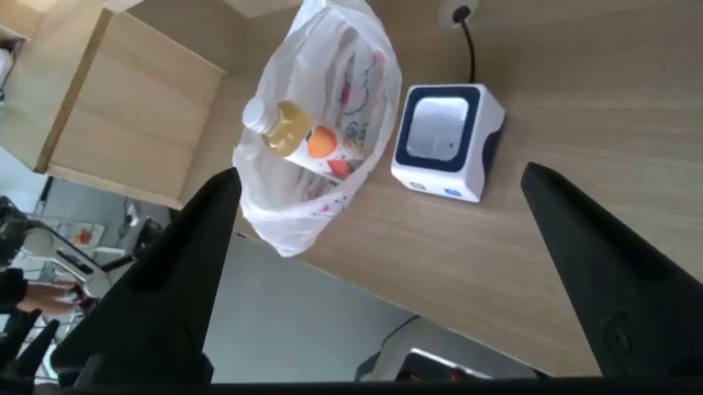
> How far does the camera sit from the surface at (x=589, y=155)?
34.8 cm
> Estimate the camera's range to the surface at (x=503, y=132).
40.7 cm
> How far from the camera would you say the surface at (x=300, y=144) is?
42.1 cm
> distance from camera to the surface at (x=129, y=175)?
75.7 cm
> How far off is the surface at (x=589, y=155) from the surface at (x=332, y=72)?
39.5 cm
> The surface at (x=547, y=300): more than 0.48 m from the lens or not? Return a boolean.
False
